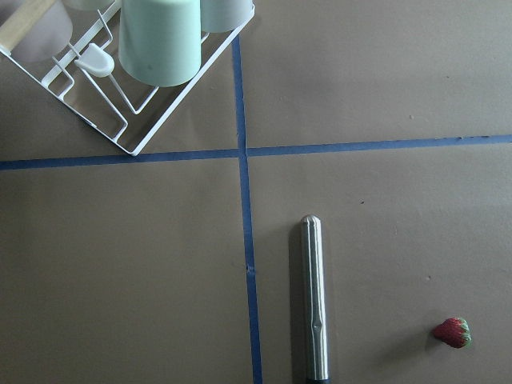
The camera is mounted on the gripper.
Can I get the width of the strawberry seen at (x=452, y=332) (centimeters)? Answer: roughly 3.5 centimeters
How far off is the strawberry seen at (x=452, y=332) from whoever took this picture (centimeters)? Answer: The camera is 40.0 centimeters from the strawberry seen at (x=452, y=332).
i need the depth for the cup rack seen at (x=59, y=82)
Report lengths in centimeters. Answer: Its depth is about 41.8 centimeters.
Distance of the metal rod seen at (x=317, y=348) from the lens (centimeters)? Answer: That's 39.5 centimeters.
